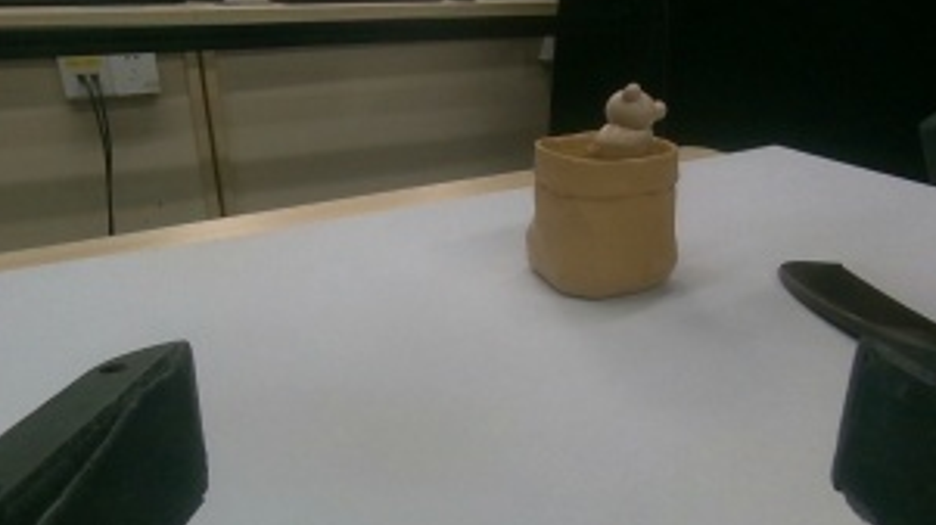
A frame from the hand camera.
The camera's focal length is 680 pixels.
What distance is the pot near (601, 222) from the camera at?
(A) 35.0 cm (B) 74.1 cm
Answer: (A) 35.0 cm
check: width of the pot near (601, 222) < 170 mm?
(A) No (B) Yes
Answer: (B) Yes
